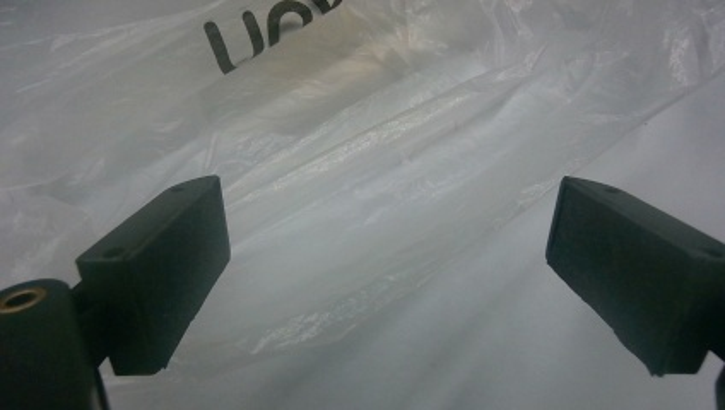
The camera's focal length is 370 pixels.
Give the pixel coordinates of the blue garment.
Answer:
no blue garment visible
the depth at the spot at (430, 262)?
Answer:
~13.7 centimetres
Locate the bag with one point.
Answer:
(368, 146)
